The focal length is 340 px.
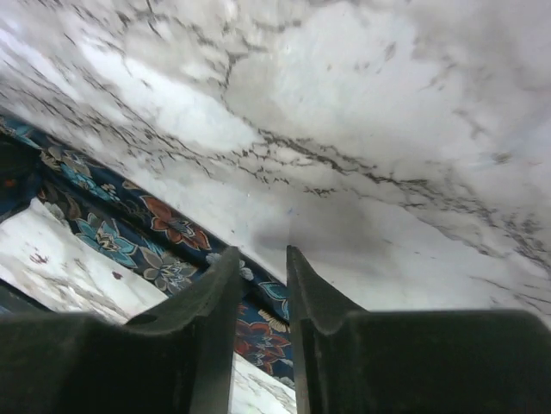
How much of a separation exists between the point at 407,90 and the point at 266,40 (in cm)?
4.5

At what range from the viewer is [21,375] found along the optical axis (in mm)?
31

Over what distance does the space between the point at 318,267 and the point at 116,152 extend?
0.11 meters

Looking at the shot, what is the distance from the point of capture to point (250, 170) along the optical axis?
0.443 ft

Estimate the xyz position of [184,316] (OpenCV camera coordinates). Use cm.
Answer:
(-2.1, 2.5, 7.7)

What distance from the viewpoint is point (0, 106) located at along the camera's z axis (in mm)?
166

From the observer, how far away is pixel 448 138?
0.10m

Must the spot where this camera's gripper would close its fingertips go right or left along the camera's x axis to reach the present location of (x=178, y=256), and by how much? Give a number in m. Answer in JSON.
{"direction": "left", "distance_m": 0.047}

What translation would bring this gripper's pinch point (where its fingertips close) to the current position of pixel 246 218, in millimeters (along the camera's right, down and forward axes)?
(-8, -15, 3)

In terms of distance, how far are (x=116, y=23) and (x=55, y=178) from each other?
9.9 centimetres

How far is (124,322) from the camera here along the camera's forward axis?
0.28 metres

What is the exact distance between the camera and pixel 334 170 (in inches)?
4.79

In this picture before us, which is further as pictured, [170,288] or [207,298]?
[170,288]

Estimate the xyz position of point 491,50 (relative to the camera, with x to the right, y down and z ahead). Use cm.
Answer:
(5.4, -4.0, 8.5)

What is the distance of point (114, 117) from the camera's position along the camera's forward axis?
143 millimetres

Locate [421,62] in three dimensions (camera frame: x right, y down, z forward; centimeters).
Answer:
(3.9, -4.0, 9.2)

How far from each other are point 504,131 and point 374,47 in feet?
0.14

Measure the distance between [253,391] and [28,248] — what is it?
0.21 metres

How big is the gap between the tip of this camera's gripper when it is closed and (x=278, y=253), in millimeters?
12

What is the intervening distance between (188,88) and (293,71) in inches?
1.61

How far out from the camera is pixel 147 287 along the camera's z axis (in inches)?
8.89

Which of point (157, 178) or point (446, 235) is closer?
point (446, 235)

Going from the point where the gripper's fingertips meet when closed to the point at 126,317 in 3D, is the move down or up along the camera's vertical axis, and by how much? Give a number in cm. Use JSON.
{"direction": "down", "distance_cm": 6.8}

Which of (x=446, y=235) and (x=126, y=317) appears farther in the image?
(x=126, y=317)

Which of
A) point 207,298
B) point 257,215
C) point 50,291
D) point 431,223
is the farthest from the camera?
point 50,291

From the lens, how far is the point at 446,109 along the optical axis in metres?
0.10

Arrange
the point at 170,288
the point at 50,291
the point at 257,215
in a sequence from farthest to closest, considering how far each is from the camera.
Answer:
the point at 50,291 > the point at 170,288 > the point at 257,215
